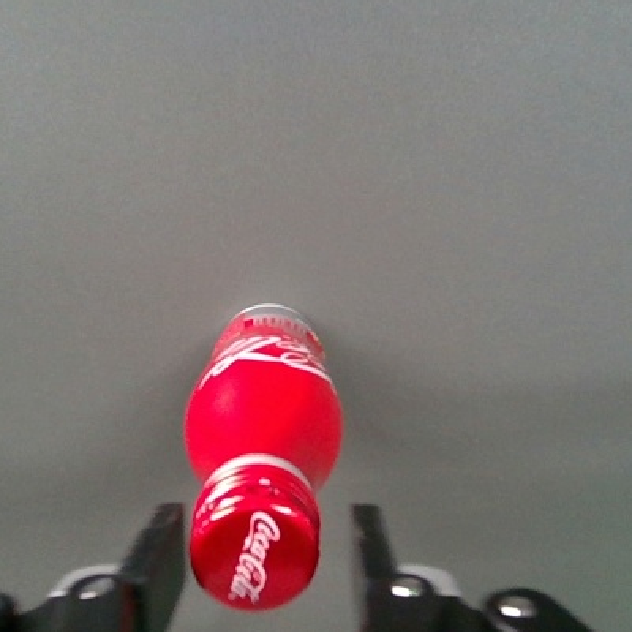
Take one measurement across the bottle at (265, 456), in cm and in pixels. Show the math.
Physical span ≈ 4.4 cm
Endpoints: (188, 456), (337, 456)
Span in pixels = 337 − 188 = 149 px
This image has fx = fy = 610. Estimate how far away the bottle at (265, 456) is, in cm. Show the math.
Depth = focal length × physical span ÷ span in pixels = 610 × 4.4 ÷ 149 = 18.0 cm
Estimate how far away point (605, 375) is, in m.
0.317
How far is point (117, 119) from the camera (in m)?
0.284
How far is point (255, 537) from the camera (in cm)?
12.4
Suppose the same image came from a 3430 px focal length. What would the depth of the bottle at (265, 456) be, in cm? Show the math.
Depth = focal length × physical span ÷ span in pixels = 3430 × 4.4 ÷ 149 = 101.3 cm
